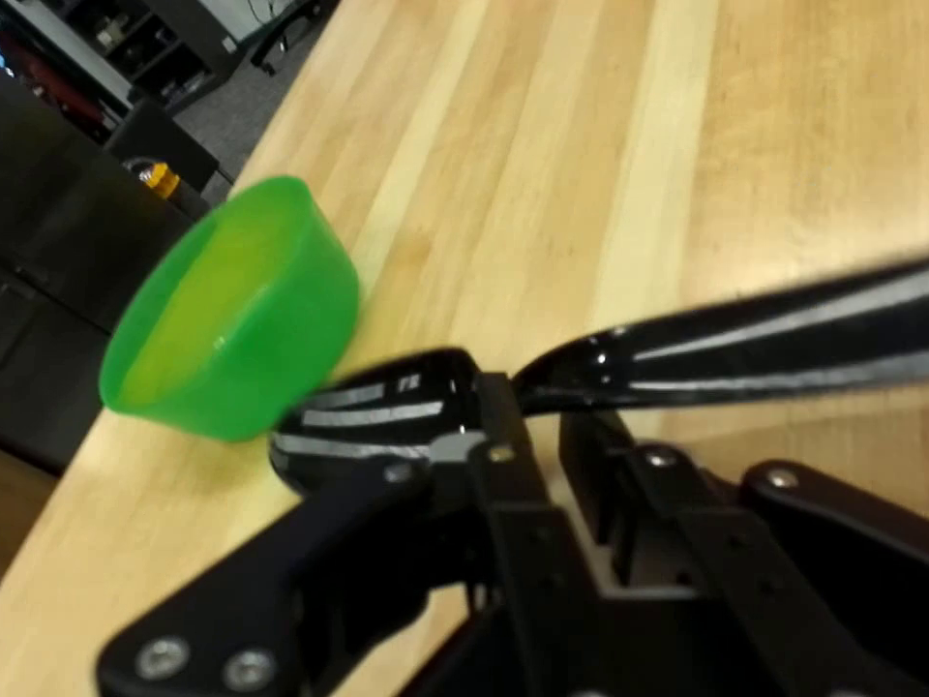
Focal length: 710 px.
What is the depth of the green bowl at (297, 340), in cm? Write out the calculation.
True size ≈ 10.4 cm
Edge pixels: (133, 415), (334, 236)
Size in the image = √((334 - 133)² + (415 - 236)²) = 269 px
Depth = focal length · true size / size in the image = 710 · 10.4 / 269 = 27.4 cm
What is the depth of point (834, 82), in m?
0.202
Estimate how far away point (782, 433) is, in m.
0.155
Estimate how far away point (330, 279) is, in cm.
27.1
